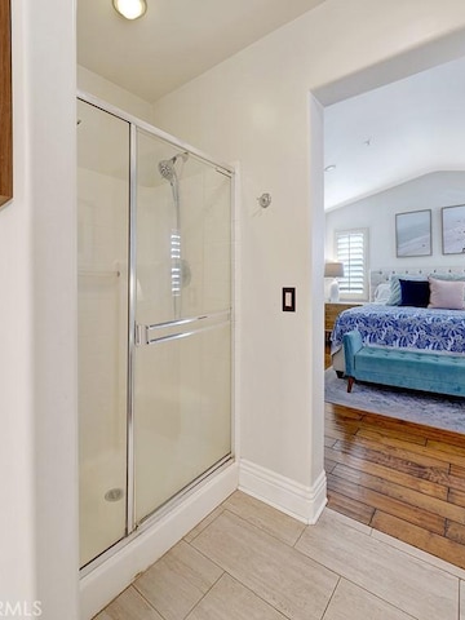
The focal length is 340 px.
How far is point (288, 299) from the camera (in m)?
1.684
